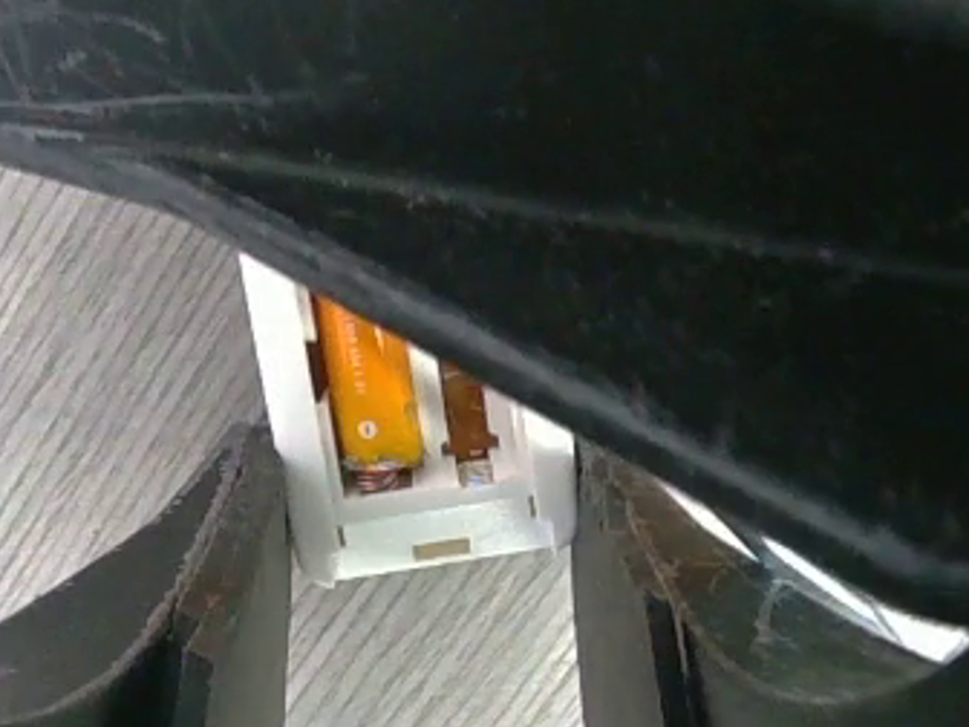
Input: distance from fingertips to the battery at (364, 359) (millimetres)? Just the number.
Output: 23
